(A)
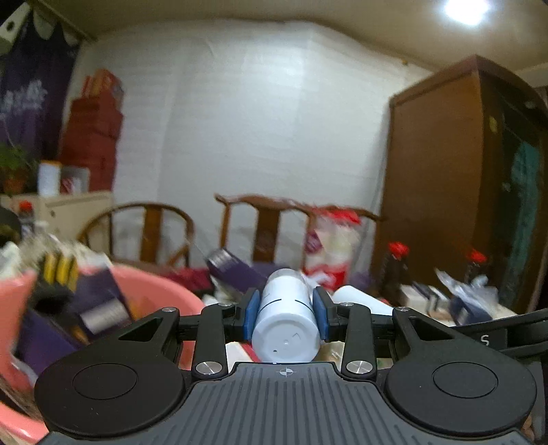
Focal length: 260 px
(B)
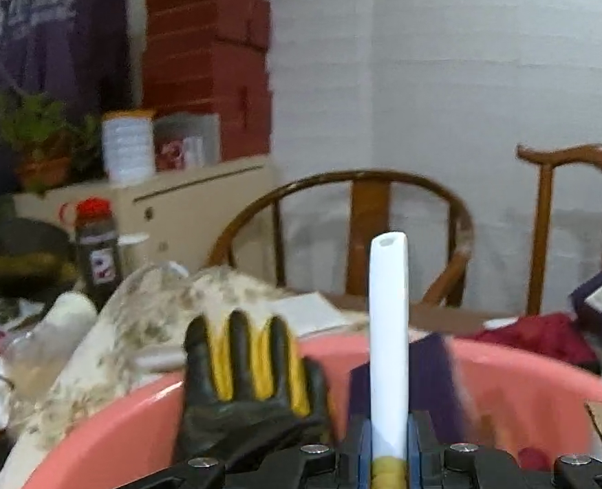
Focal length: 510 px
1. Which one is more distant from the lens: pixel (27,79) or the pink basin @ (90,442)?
pixel (27,79)
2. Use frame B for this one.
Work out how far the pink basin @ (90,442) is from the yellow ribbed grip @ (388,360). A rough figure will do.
about 21 cm
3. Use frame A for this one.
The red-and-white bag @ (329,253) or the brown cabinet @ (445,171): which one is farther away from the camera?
the brown cabinet
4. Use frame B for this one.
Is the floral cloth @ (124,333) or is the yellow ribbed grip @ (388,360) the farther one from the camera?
the floral cloth
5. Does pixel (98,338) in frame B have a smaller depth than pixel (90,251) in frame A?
yes
